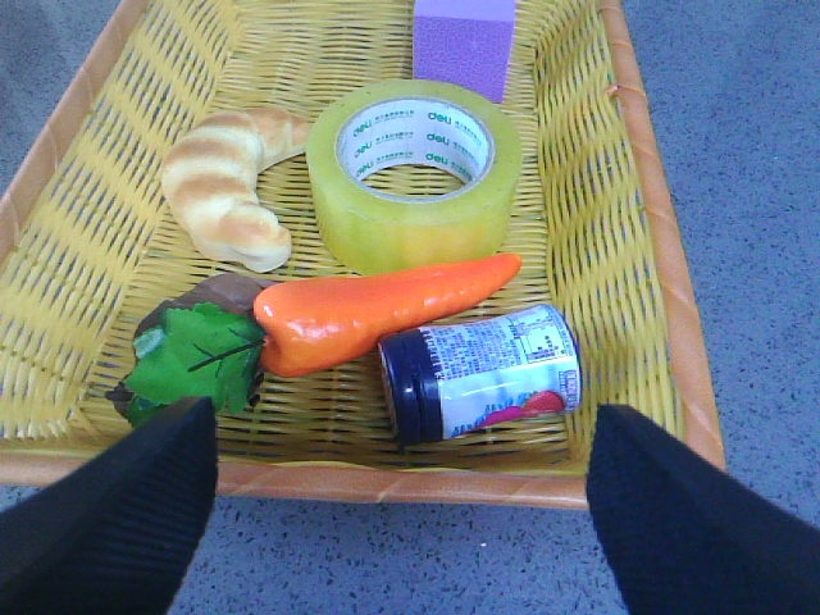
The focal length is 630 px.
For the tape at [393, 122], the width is 11 cm.
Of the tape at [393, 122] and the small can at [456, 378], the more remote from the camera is the tape.
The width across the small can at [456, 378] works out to 4 cm.
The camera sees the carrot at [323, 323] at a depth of 26 cm.
